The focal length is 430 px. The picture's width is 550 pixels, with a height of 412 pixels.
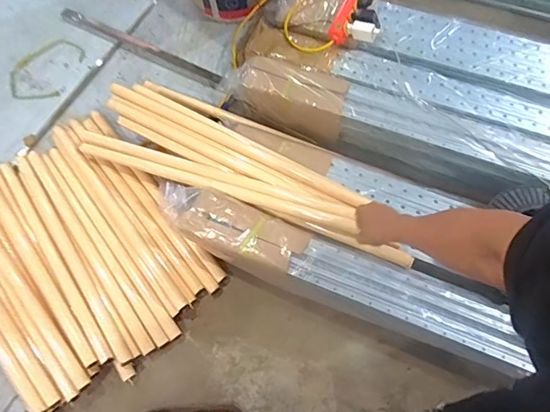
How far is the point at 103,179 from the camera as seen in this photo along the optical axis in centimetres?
107.6

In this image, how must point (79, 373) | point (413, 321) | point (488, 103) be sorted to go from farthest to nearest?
point (488, 103) > point (79, 373) > point (413, 321)

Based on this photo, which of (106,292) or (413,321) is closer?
(413,321)

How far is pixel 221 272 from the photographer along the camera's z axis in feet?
3.247

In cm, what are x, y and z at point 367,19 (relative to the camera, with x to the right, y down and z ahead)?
(23.7, -48.0, 105.6)

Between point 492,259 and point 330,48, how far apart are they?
84.9 centimetres

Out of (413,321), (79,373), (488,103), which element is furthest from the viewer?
(488,103)

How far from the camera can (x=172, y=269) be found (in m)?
1.002

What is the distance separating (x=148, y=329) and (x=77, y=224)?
0.312 m

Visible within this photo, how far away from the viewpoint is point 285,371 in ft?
3.039

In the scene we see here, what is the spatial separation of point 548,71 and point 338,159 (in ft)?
2.012

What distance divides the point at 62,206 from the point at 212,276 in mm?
411

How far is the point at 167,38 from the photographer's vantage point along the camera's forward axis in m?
1.266

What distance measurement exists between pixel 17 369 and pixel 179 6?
103.2cm

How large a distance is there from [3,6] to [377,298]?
1.368 meters

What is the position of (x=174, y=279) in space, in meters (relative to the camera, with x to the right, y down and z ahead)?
(-0.227, 0.166, 0.992)

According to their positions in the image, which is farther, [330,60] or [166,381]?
[330,60]

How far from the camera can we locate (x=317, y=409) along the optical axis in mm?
890

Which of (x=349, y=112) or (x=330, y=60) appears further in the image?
(x=330, y=60)

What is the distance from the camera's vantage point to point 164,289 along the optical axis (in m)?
0.985

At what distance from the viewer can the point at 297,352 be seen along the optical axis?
0.939 m

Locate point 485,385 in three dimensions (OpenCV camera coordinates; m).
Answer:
(0.435, 0.370, 0.884)

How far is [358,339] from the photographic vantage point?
939 millimetres
